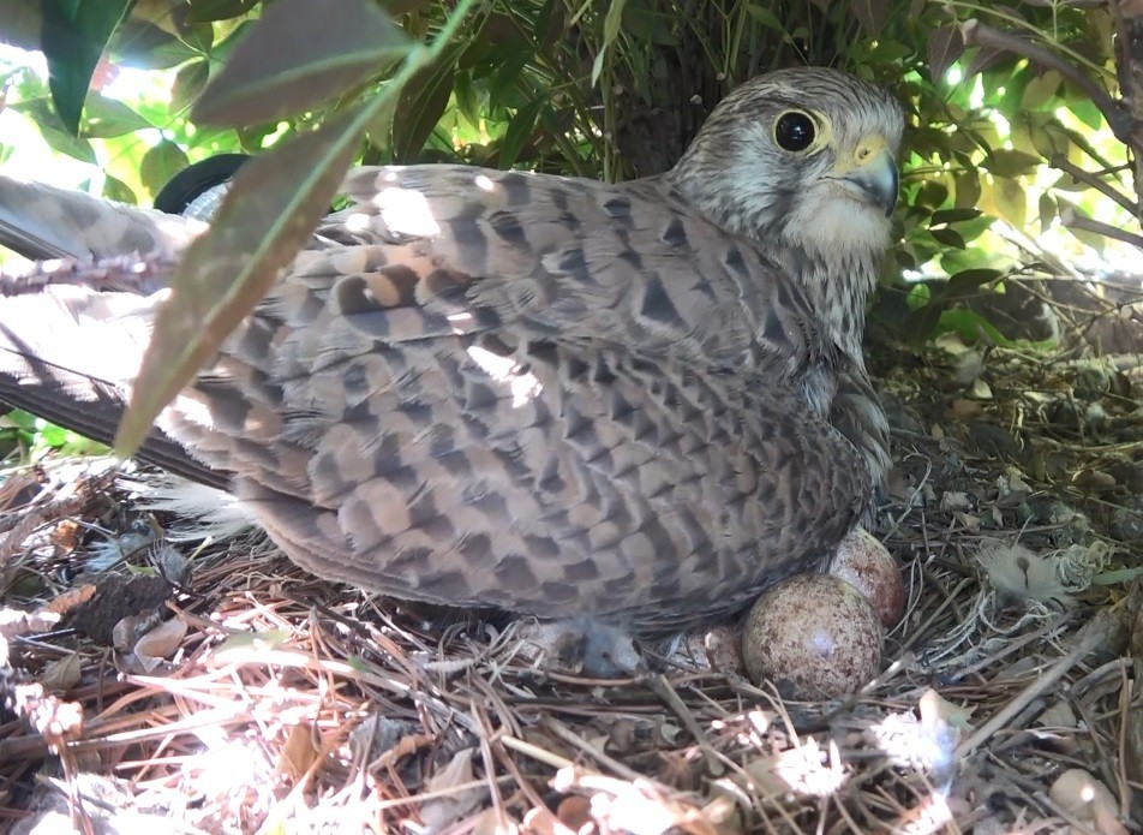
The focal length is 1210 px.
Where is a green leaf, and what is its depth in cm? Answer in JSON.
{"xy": [238, 262], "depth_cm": 17.5}
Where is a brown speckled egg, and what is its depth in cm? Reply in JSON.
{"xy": [812, 638], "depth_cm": 31.4}
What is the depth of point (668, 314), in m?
0.333
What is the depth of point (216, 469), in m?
0.305
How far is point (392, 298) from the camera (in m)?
0.309
